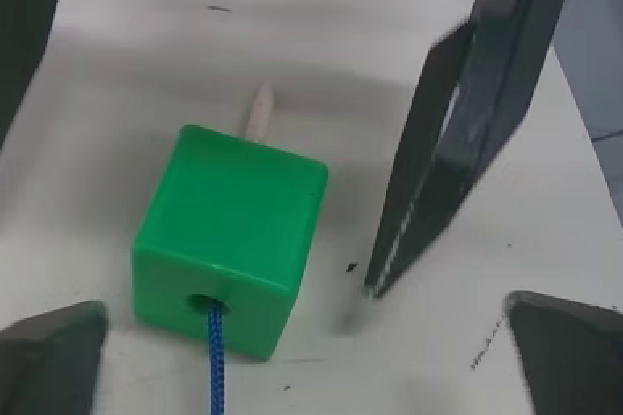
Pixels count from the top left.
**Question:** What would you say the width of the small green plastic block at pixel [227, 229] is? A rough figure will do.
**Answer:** Approximately 0.03 m.

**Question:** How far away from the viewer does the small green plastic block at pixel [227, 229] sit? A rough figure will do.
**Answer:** Approximately 0.11 m.

